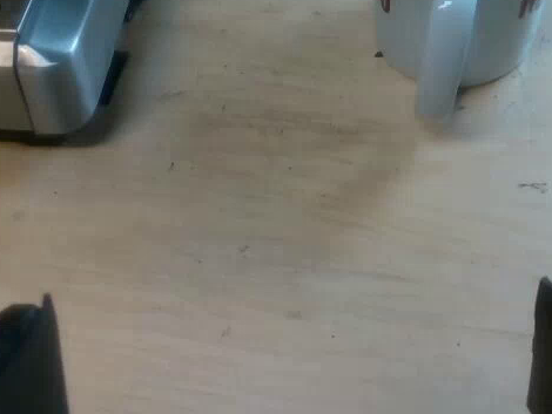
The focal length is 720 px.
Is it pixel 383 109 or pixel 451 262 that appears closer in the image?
pixel 451 262

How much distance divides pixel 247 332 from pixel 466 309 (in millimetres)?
89

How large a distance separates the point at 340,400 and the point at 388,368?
22 millimetres

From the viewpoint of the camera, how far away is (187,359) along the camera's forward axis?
0.289 meters

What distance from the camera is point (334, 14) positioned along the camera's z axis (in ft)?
1.250

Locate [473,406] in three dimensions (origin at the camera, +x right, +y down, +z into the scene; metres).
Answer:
(0.074, 0.074, 0.267)

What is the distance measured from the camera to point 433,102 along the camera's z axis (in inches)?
11.58

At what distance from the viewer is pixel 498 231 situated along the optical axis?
304 mm

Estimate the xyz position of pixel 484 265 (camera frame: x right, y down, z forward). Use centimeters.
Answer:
(8.7, 2.4, 29.7)

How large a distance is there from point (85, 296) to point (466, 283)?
0.160 m

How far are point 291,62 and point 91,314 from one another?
0.523 feet

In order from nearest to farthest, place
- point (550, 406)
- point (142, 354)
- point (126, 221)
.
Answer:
point (550, 406) < point (142, 354) < point (126, 221)

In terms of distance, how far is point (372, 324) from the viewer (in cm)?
28.8

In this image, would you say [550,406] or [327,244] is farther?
[327,244]

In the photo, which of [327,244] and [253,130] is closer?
[327,244]

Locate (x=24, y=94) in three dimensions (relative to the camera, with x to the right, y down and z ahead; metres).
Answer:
(-0.110, -0.049, 0.317)

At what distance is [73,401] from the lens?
0.936ft

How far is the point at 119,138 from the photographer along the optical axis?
13.85 inches

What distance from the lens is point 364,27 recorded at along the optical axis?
37.4cm

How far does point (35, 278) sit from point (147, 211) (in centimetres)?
5.5

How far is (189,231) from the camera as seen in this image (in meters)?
0.320

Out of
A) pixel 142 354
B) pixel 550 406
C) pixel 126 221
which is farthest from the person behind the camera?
pixel 126 221

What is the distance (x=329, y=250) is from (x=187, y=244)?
0.206 ft
